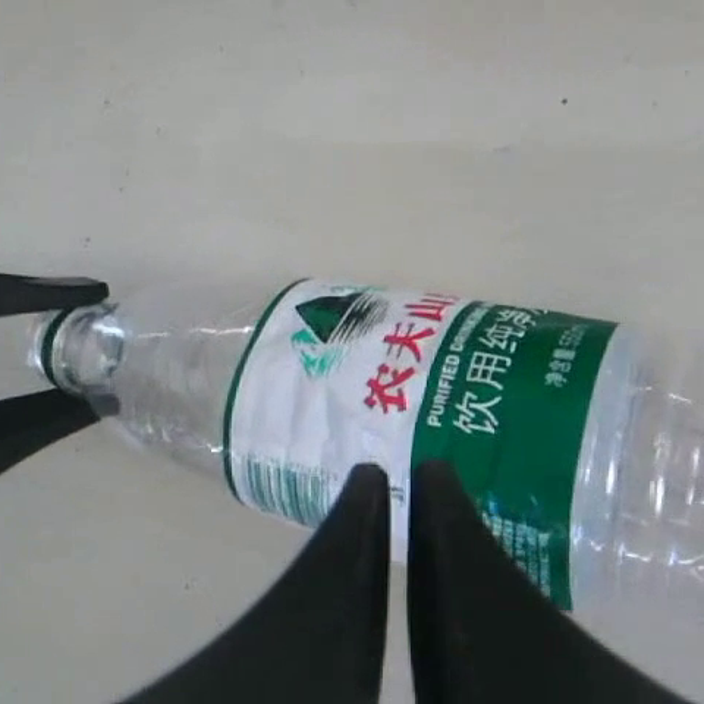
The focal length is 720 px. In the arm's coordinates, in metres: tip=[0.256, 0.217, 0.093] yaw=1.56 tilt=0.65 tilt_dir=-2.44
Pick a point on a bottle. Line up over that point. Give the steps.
Bottle: at (521, 398)
Going straight down, the gripper lands at: (469, 494)
Offset right in the picture ≈ 0.010 m
Offset up in the picture ≈ 0.020 m
Picture right, in the arm's axes = (cos(yaw), sin(yaw)) = (cos(1.56), sin(1.56)) = (0.011, 1.000)
Picture up, in the arm's axes = (-sin(yaw), cos(yaw)) = (-1.000, 0.011)
Move = offset right × picture right + offset up × picture up = 0.010 × (0.011, 1.000) + 0.020 × (-1.000, 0.011) = (-0.020, 0.010) m
Target = tip + move = (0.256, 0.217) + (-0.020, 0.010) = (0.236, 0.227) m
Length of the move = √((-0.020)² + 0.010²) = 0.022 m
Lined up to begin with (within 0.02 m)? 0.022 ≥ 0.02, so no
